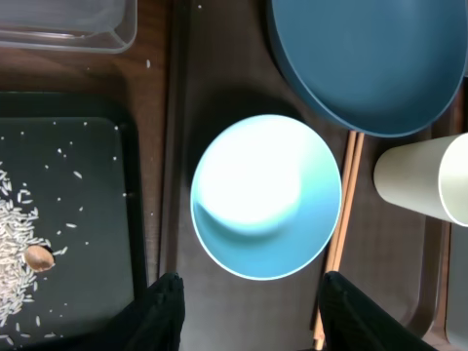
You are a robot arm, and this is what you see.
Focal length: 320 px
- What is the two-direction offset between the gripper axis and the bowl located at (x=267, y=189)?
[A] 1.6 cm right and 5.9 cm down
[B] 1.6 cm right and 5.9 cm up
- [A] 1.6 cm right and 5.9 cm down
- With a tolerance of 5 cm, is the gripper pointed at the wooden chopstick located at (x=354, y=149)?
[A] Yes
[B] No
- [B] No
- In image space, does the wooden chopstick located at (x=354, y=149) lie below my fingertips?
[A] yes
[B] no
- [B] no
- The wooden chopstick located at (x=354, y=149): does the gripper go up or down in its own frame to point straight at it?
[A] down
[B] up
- [A] down
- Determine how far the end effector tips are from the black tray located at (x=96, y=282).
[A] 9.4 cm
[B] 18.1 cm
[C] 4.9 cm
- [B] 18.1 cm
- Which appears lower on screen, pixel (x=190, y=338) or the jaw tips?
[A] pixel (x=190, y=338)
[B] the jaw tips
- [A] pixel (x=190, y=338)
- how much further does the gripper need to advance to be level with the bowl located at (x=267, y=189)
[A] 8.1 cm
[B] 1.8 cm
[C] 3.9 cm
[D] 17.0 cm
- [D] 17.0 cm
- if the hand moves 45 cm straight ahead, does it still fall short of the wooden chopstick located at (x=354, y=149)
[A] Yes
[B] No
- [B] No
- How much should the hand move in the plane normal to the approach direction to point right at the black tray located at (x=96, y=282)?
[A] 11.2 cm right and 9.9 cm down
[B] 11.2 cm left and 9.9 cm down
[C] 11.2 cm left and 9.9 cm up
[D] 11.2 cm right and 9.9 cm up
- [B] 11.2 cm left and 9.9 cm down
